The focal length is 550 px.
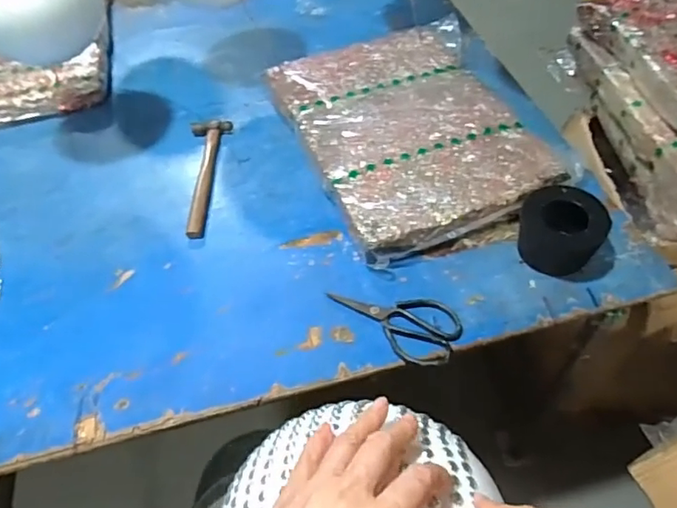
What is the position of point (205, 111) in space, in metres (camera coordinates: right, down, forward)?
(-0.266, -0.283, 1.101)

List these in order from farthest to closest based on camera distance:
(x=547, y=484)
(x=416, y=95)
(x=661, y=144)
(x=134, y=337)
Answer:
(x=547, y=484) → (x=416, y=95) → (x=661, y=144) → (x=134, y=337)

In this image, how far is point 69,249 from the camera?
88.0 centimetres

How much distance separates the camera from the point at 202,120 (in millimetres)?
1063

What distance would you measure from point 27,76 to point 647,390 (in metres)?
1.675

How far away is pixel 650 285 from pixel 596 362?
46.5 cm

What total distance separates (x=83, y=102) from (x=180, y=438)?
79.1cm

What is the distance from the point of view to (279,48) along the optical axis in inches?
49.79

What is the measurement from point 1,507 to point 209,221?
89.5 cm

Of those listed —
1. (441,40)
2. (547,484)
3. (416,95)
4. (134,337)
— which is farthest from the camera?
(547,484)

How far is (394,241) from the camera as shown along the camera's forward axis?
2.614 feet

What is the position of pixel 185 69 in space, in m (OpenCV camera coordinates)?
(-0.333, -0.403, 1.202)

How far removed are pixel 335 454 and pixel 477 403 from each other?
1.025 metres

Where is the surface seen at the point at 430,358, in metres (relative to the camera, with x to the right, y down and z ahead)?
(0.119, 0.136, 0.718)

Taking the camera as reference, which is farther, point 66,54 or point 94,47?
point 94,47

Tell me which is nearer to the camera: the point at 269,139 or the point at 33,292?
the point at 33,292

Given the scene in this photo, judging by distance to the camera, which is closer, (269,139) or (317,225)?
(317,225)

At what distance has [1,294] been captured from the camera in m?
0.831

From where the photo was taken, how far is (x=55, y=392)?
716mm

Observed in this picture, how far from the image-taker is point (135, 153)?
40.75 inches

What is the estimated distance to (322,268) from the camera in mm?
834

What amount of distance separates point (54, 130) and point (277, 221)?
52.6 centimetres

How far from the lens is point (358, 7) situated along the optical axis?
134.3cm
